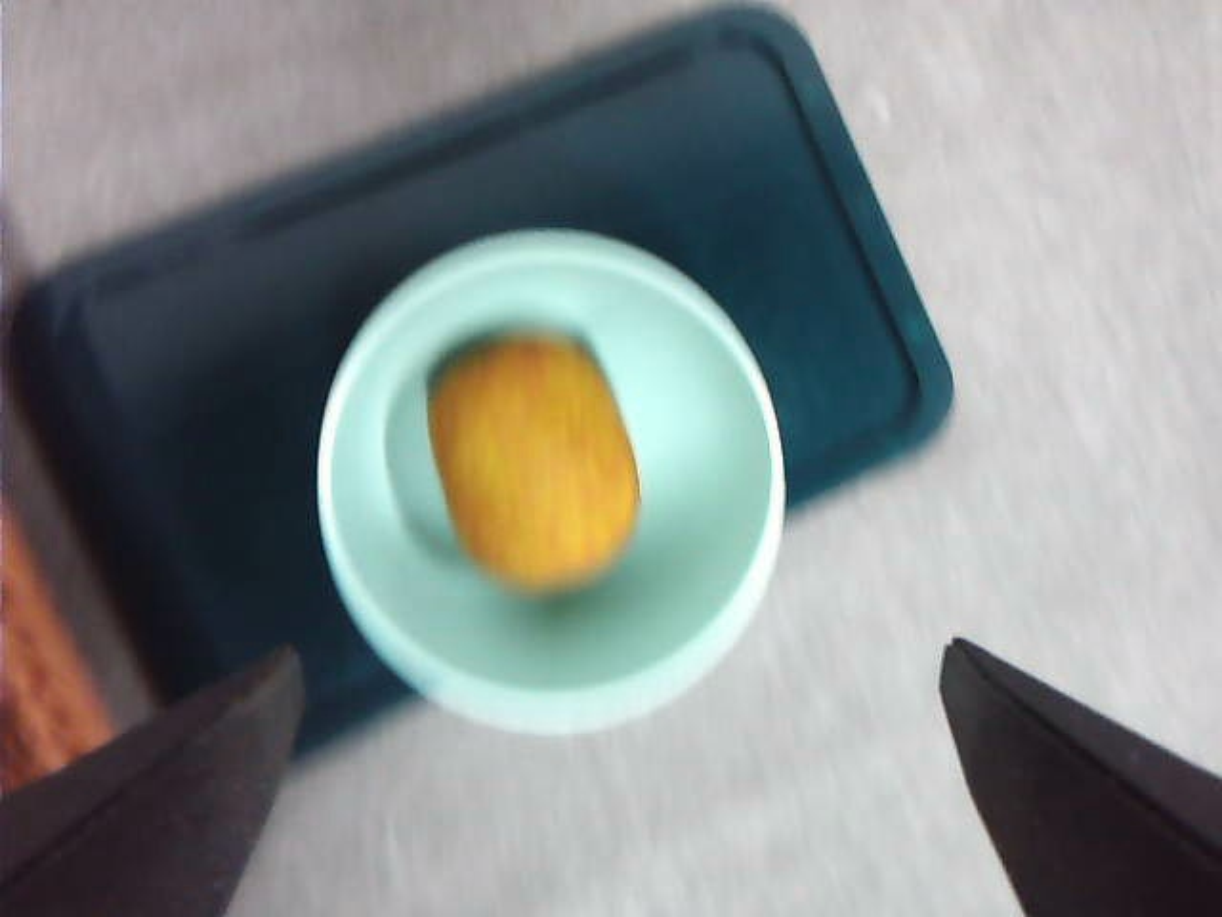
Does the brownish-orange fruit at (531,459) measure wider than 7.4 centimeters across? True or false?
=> false
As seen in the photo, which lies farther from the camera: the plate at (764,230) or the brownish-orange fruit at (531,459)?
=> plate
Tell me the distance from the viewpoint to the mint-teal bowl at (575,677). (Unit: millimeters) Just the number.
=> 239
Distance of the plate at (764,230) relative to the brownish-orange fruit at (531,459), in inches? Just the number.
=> 4.8
